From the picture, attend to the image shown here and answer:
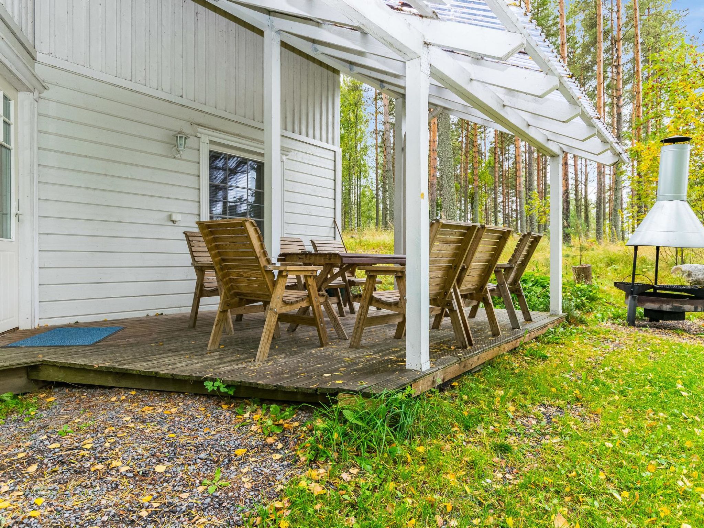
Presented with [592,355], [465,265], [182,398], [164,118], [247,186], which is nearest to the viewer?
[182,398]

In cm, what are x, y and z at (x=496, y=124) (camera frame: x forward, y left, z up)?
(543, -180, 173)

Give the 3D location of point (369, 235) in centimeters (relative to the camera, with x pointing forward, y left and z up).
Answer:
(1349, -55, 89)

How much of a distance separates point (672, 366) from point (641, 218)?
20.5 feet

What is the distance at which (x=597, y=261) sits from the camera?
9.48 metres

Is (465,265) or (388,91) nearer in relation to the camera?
(465,265)

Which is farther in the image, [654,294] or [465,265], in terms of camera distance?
[654,294]

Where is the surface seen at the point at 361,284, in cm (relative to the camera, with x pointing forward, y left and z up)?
(455, -9, -21)

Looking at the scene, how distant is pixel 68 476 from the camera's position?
1.77m

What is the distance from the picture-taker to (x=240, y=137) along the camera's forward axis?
588 cm

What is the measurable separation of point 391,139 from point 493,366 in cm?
1712

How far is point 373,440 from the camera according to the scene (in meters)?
2.00

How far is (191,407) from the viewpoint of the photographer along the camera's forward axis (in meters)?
2.44

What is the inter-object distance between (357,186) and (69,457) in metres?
19.5

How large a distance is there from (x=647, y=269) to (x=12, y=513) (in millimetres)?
9765

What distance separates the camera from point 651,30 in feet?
40.7

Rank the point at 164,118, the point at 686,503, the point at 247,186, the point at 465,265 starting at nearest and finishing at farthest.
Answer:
the point at 686,503 < the point at 465,265 < the point at 164,118 < the point at 247,186

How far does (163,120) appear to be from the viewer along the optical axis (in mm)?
5059

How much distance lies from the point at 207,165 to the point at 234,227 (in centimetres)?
303

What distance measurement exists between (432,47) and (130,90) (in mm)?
3623

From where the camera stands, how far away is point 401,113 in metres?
6.36

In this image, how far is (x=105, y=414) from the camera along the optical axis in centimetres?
236

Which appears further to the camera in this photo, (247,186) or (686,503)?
(247,186)
